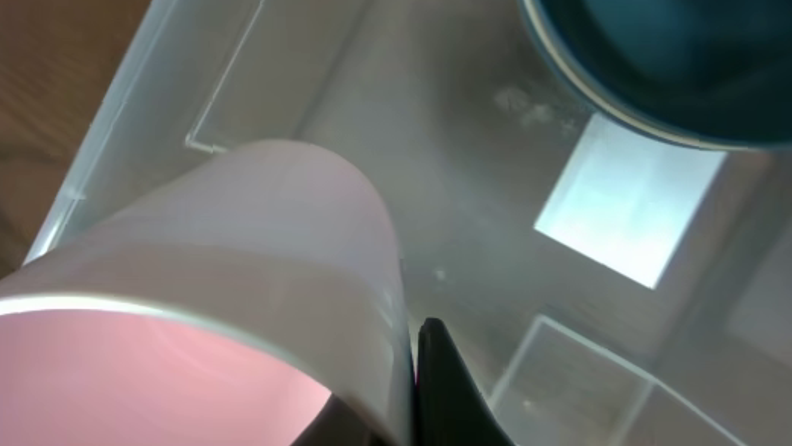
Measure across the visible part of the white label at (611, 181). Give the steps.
Actual span ≈ 7.2 cm
Endpoints: (569, 158), (689, 223)
Span in the image = √((689 - 569)² + (223 - 158)²) = 136 px
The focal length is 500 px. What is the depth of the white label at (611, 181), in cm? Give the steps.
Distance = focal length × actual span / span in the image = 500 × 7.2 / 136 = 26.5 cm
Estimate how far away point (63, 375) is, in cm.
9.2
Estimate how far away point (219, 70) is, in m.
0.289
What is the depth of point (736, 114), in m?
0.202
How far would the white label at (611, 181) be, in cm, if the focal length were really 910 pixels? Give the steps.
Distance = focal length × actual span / span in the image = 910 × 7.2 / 136 = 48.2 cm
